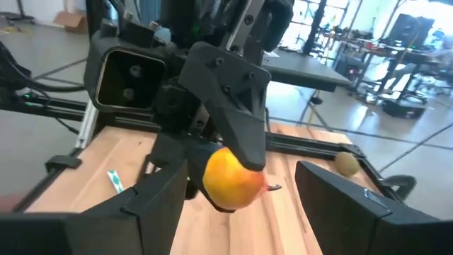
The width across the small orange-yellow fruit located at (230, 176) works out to 0.03m.
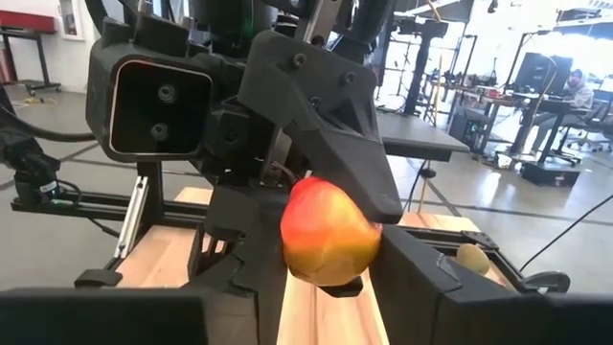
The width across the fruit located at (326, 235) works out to 0.03m.
